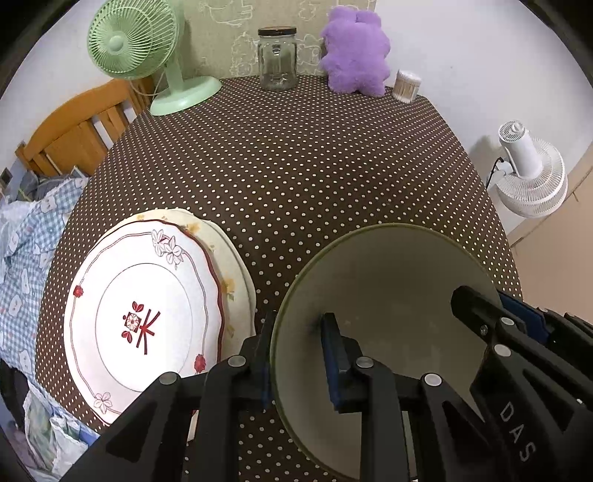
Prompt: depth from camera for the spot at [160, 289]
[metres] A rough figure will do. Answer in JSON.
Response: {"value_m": 0.16}

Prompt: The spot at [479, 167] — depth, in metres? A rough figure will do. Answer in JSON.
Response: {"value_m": 0.60}

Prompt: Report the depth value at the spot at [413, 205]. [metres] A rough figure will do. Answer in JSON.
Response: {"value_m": 0.25}

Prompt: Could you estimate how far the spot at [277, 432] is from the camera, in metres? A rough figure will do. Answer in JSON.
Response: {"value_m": 0.15}

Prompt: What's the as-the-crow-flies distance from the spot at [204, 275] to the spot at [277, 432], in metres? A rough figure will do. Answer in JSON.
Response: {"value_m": 0.14}

